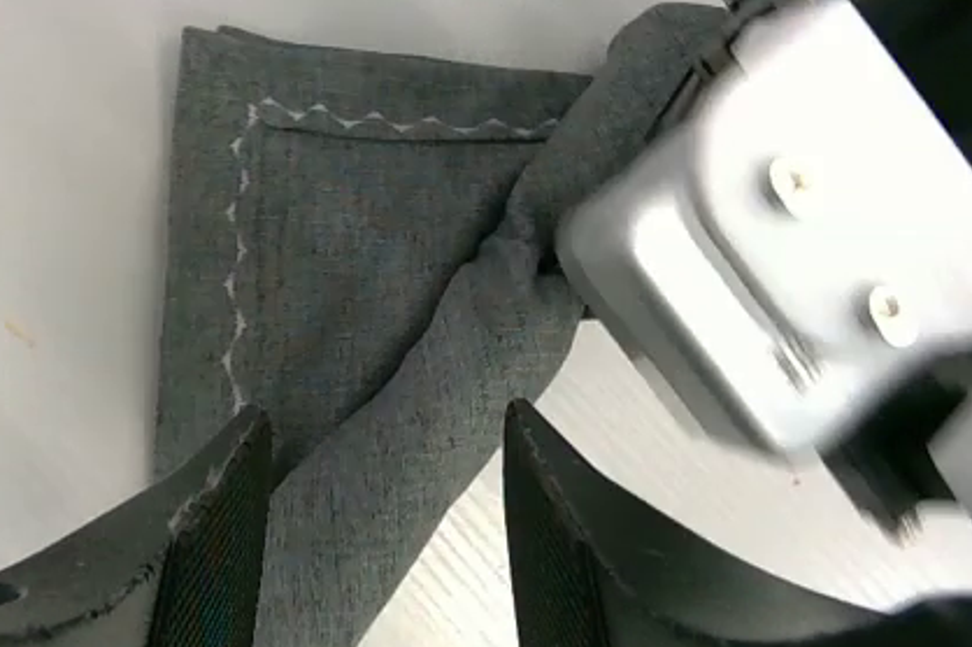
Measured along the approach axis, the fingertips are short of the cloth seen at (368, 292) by 11 cm.
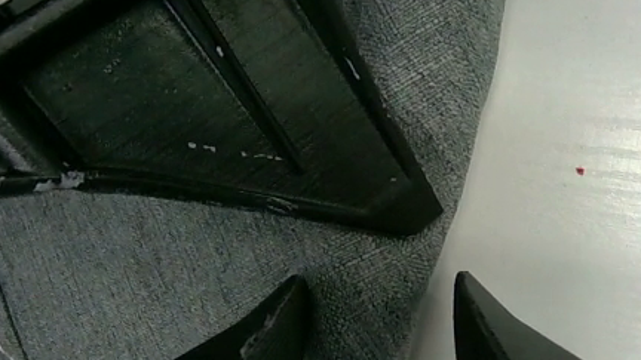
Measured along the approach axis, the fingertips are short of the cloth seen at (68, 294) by 3 cm.
